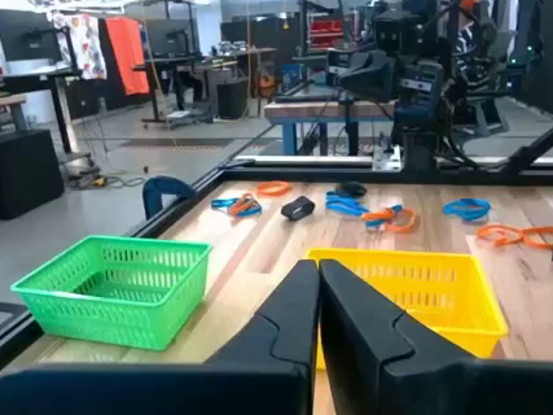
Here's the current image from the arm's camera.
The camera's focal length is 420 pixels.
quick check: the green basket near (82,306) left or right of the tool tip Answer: left
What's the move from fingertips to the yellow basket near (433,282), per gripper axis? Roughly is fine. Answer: right: 125 mm / down: 137 mm / forward: 236 mm
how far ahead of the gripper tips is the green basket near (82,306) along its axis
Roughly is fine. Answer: approx. 212 mm
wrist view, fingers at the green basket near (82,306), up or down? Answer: down
